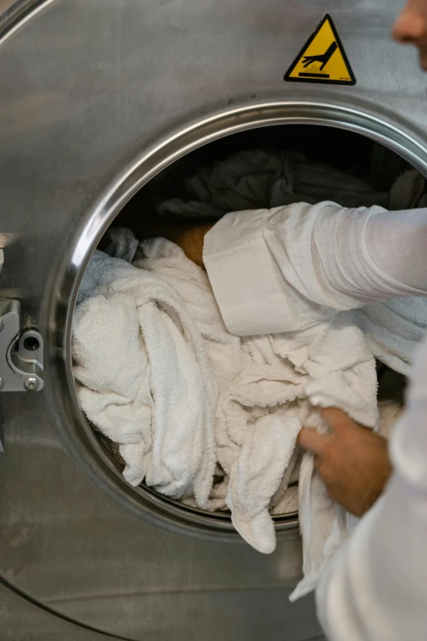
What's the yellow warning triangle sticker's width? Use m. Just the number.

0.08

